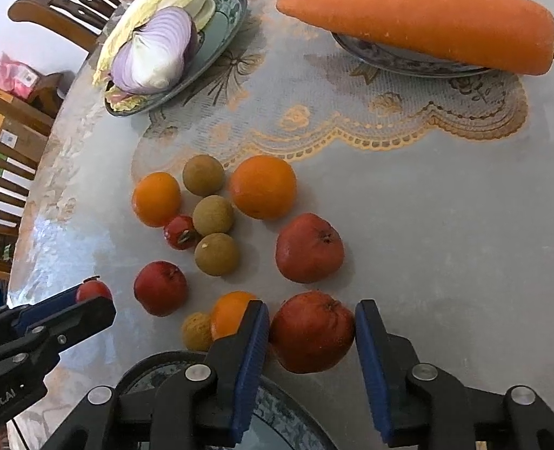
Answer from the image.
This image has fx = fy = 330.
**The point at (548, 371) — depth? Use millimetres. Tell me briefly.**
From the viewpoint of this photo, the point at (548, 371) is 104 mm away.

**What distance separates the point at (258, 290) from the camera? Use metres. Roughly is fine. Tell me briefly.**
The depth of the point at (258, 290) is 0.18 m.

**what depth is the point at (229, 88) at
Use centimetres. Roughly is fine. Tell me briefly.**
Seen from the camera, the point at (229, 88) lies at a depth of 25 cm.

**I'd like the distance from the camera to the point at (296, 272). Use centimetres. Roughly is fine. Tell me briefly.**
The point at (296, 272) appears at a camera distance of 15 cm.

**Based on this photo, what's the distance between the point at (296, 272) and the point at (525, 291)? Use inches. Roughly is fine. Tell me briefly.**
Taking depth into account, the point at (296, 272) and the point at (525, 291) are 4 in apart.

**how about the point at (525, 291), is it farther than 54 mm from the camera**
yes

